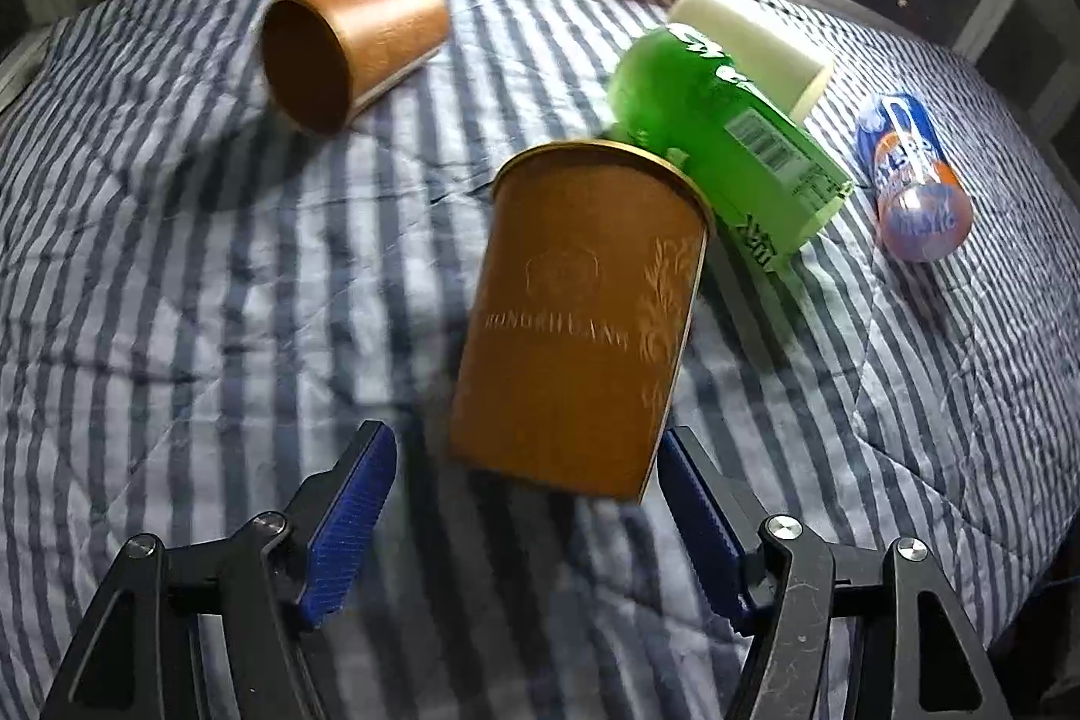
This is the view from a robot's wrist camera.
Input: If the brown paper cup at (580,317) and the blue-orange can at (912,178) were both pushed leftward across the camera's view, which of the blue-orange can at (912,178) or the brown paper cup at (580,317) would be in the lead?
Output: the brown paper cup
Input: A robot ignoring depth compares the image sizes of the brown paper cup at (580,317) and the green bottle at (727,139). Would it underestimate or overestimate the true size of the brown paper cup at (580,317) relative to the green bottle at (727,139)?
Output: overestimate
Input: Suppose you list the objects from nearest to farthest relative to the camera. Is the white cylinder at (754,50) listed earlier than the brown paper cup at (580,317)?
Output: no
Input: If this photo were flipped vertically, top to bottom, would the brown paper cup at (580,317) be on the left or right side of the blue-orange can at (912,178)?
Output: left
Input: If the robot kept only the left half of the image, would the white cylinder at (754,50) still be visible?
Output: no
